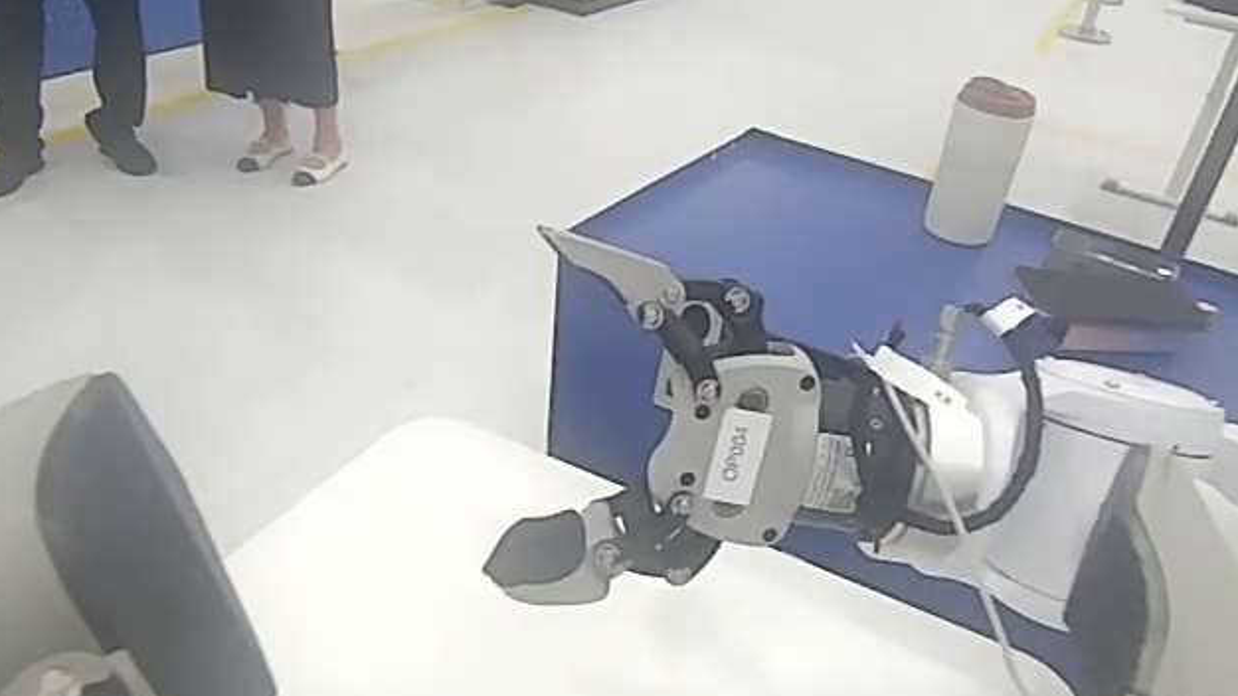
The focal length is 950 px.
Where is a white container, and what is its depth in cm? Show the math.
Position in the image: (989, 123)
Opposite edges: (950, 242), (1004, 83)
Apparent span = sqrt((1004 - 950)^2 + (242 - 83)^2) = 168 px
Actual span: about 16.0 cm
Depth = focal length * actual span / apparent span = 950 * 16.0 / 168 = 90.5 cm
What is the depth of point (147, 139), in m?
3.055
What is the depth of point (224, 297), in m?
2.289
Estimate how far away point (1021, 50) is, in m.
4.765
